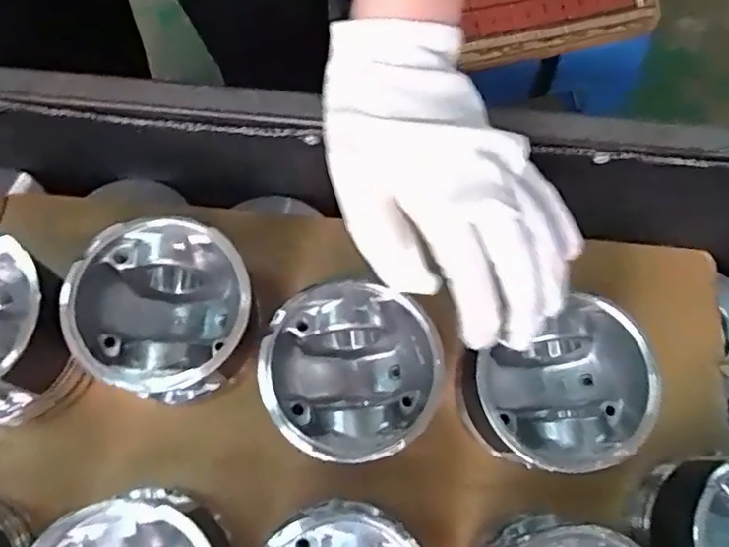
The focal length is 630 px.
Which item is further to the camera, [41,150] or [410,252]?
[41,150]

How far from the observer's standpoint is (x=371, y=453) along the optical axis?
368mm

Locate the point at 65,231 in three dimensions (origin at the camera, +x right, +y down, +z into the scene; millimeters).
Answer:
(-242, -34, 507)

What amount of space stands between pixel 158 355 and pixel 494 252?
0.21 metres

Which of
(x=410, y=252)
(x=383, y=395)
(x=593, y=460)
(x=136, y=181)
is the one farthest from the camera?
(x=136, y=181)

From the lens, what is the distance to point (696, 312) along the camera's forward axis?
1.627 ft

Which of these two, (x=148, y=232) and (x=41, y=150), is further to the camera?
(x=41, y=150)

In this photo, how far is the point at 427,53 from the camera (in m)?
0.30

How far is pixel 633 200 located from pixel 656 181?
27 mm

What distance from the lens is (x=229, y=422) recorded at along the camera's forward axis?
1.502 ft

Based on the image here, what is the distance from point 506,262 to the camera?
0.999ft

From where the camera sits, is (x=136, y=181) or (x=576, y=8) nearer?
(x=136, y=181)

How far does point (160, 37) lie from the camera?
3.573ft

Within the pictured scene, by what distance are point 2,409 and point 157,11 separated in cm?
84.9

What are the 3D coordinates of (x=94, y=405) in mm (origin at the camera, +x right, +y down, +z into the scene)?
(-191, 94, 444)

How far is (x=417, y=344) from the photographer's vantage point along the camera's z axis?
42.0 cm

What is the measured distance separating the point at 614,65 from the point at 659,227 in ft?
0.87

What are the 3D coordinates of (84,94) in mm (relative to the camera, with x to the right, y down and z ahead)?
(-159, -102, 356)

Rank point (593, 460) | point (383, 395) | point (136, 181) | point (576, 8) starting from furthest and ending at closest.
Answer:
point (576, 8), point (136, 181), point (383, 395), point (593, 460)

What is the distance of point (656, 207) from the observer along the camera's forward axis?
0.51 m

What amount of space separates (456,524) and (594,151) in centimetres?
27.5

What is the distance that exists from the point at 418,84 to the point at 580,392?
260mm

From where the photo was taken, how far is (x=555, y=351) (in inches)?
16.57
